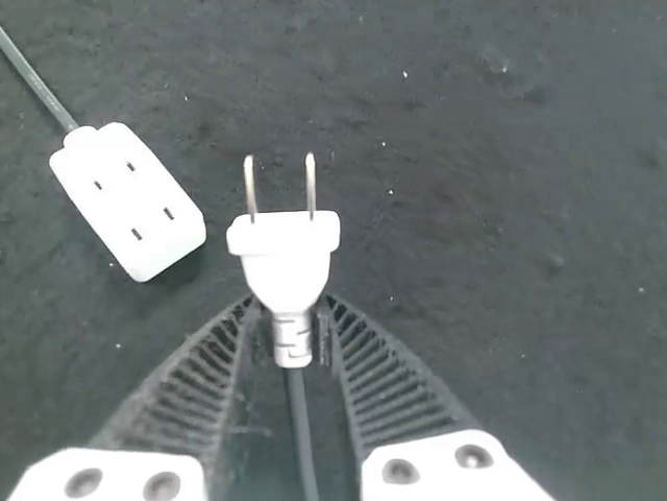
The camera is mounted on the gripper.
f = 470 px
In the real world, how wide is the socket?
1.2 inches
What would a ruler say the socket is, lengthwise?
2.2 inches
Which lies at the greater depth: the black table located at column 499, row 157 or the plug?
The black table
